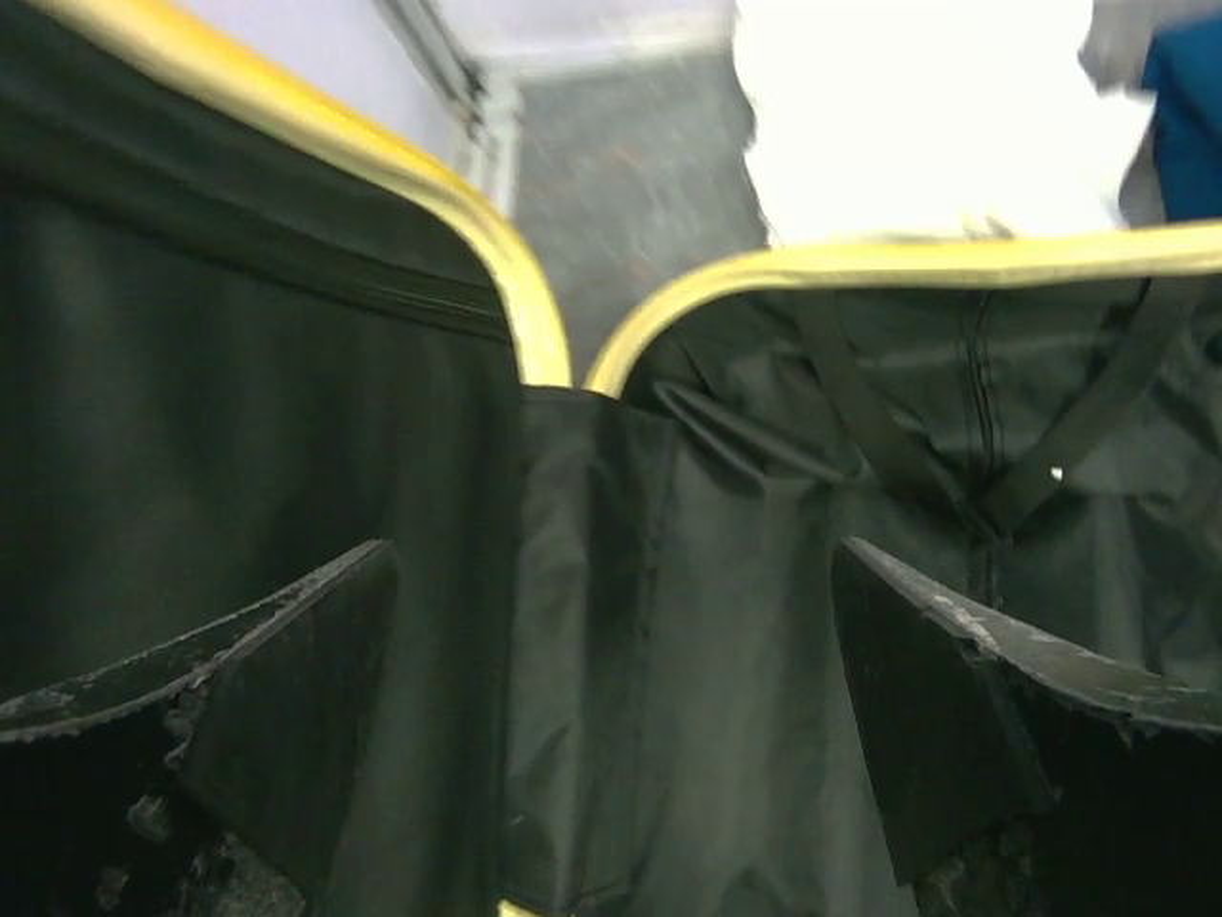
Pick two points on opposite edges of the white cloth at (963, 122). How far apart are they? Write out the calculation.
Actual size ≈ 23.2 cm
Endpoints: (757, 122), (1148, 122)
Size in pixels = 1148 - 757 = 391 px
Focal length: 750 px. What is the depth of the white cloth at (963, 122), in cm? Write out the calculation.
Distance = focal length · actual size / size in pixels = 750 · 23.2 / 391 = 44.5 cm
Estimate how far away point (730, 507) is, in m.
0.434
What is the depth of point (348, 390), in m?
0.288
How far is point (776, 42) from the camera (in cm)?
50.9
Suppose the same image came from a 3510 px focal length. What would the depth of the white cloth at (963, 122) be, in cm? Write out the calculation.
Distance = focal length · actual size / size in pixels = 3510 · 23.2 / 391 = 208.3 cm
